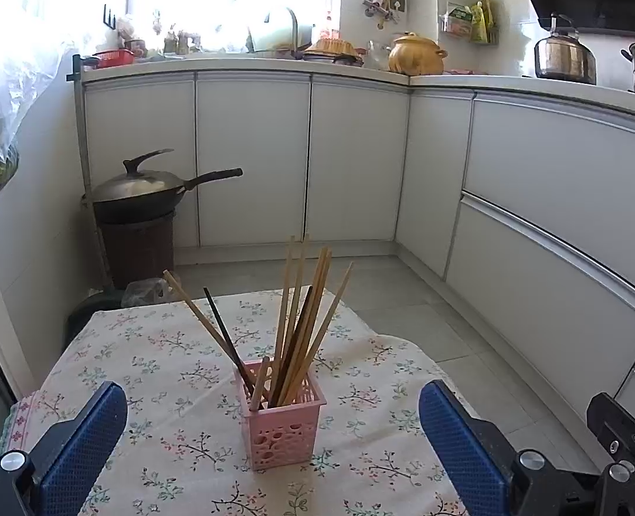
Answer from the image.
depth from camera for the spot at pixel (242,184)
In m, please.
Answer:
roughly 1.268m
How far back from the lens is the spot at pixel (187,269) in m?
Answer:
roughly 1.313m
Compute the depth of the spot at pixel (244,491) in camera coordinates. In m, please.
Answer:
roughly 0.307m
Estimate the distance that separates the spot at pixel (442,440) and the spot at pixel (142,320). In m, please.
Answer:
roughly 0.571m
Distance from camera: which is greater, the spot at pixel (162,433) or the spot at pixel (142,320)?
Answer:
the spot at pixel (142,320)
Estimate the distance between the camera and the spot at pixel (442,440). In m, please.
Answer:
roughly 0.090m
